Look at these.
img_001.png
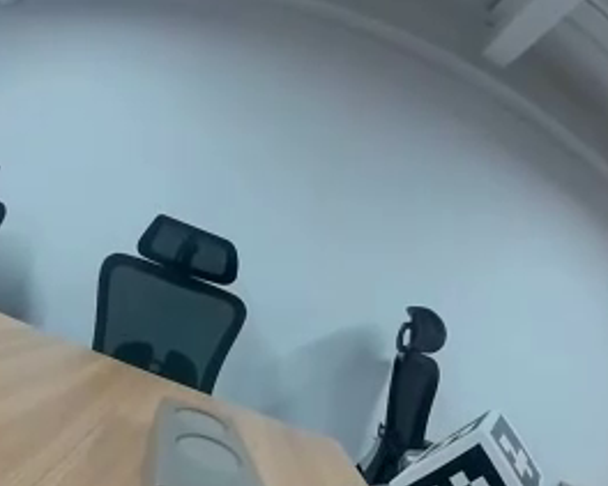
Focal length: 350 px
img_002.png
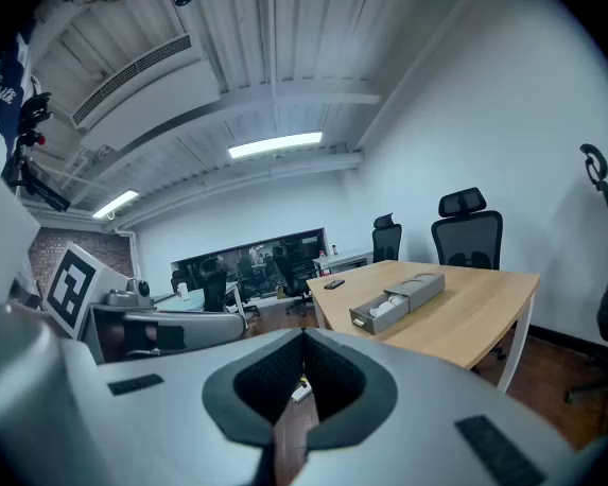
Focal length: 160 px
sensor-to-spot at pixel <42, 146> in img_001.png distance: 152 cm
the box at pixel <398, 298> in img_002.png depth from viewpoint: 48 cm
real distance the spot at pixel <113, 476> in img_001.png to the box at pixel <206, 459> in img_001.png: 11 cm
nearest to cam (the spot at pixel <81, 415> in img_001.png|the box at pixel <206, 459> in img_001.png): the box at pixel <206, 459> in img_001.png
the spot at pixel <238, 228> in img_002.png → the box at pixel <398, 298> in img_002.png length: 320 cm
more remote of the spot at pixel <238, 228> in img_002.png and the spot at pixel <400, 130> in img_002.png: the spot at pixel <238, 228> in img_002.png
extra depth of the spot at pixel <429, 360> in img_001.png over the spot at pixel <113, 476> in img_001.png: 91 cm
